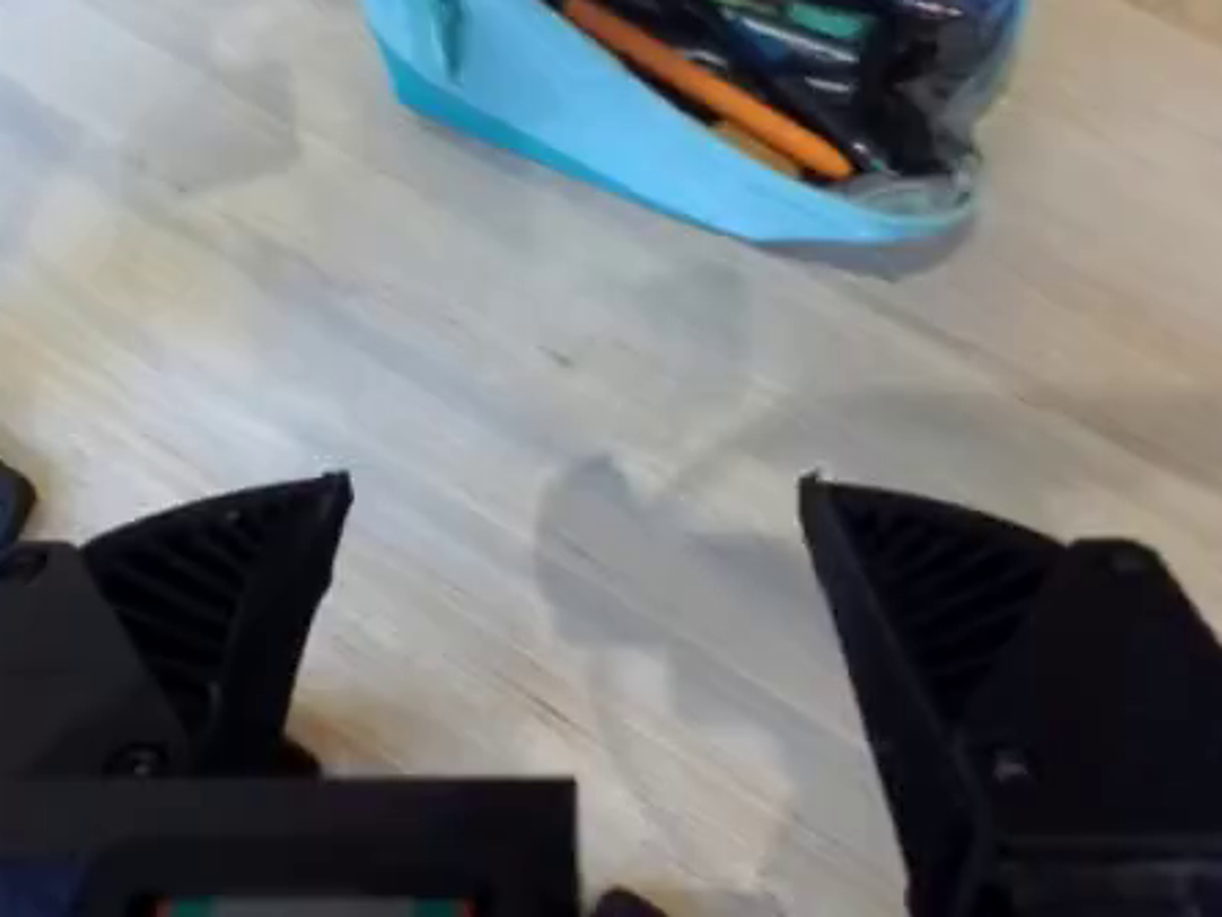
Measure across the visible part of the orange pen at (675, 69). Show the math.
Actual size ≈ 11.7 cm
Opposite edges: (563, 2), (850, 174)
Size in pixels = √((850 - 563)² + (174 - 2)²) = 335 px
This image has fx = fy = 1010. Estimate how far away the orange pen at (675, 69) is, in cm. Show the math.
Distance from the camera = focal length · actual size / size in pixels = 1010 · 11.7 / 335 = 35.3 cm
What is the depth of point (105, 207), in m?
0.442
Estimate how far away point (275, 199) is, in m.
0.426
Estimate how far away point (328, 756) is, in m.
0.430
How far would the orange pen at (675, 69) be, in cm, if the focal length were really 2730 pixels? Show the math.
Distance from the camera = focal length · actual size / size in pixels = 2730 · 11.7 / 335 = 95.3 cm
